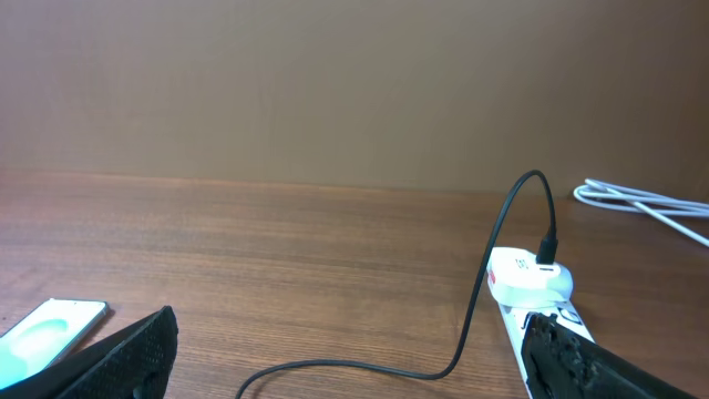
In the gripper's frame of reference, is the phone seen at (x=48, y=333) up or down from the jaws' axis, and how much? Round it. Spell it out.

seventeen centimetres down

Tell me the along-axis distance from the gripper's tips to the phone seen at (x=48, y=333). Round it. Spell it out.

seventeen centimetres

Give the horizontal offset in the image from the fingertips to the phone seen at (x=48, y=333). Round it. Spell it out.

twenty-eight centimetres to the left

